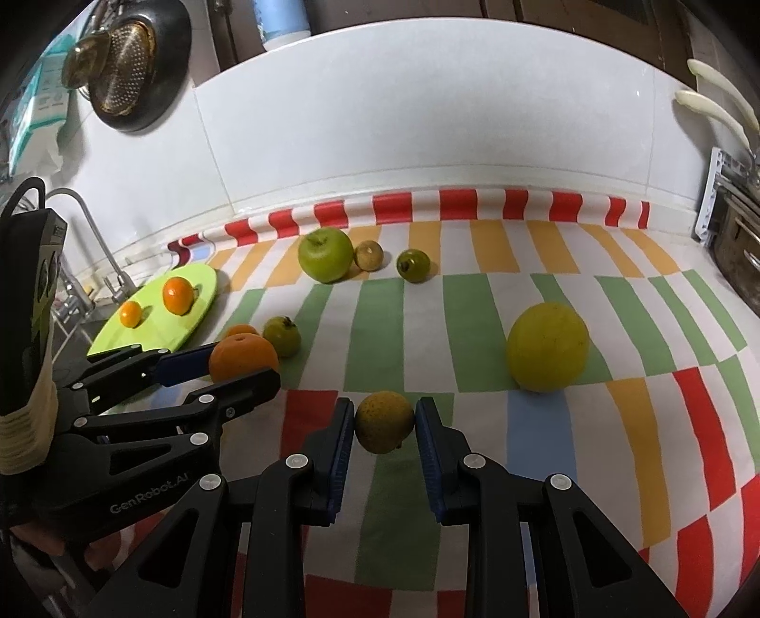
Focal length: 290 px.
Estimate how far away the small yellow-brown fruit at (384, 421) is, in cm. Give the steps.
True size: about 2.6 cm
Edges: (384, 390), (384, 454)
Size in pixels = 454 - 390 = 64 px
Depth = focal length * true size / size in pixels = 290 * 2.6 / 64 = 11.8 cm
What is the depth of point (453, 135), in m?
0.267
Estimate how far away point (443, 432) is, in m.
0.089
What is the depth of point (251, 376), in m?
0.131
